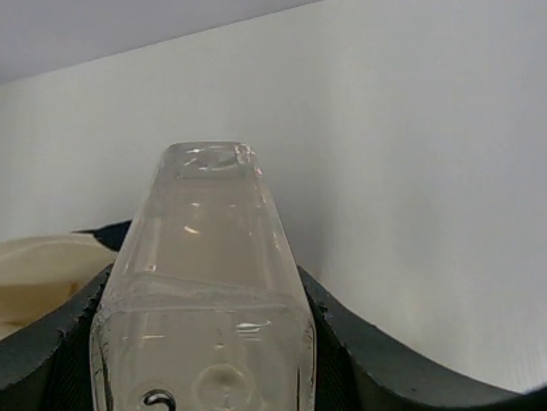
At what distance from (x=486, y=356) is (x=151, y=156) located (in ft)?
1.474

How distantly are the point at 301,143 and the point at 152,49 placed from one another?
27.3 centimetres

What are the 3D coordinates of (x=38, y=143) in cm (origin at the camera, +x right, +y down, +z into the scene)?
(-35.4, -9.4, 74.8)

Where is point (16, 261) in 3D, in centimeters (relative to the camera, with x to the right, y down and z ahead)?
(-22.2, 4.8, 42.8)

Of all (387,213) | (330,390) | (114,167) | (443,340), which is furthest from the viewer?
(114,167)

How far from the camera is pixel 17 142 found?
0.763 meters

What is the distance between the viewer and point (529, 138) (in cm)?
53.7

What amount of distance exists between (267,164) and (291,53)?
5.69 inches

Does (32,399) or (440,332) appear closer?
(32,399)

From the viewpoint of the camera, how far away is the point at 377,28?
616 mm

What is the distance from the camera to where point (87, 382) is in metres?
0.094

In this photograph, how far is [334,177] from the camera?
1.937 ft

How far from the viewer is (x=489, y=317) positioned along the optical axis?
511 mm

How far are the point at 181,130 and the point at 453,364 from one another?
41.5 centimetres

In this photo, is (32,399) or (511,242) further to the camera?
(511,242)

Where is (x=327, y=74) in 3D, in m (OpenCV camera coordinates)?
(0.062, -0.155, 0.623)

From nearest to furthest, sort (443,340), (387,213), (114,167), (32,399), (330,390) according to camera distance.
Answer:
1. (32,399)
2. (330,390)
3. (443,340)
4. (387,213)
5. (114,167)

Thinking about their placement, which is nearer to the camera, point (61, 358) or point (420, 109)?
point (61, 358)

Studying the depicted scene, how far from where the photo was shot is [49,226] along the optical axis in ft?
2.313

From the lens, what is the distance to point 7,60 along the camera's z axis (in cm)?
73.7

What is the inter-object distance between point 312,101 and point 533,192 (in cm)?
25.1

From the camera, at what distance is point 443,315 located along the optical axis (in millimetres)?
524

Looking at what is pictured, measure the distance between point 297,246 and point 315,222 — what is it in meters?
0.033
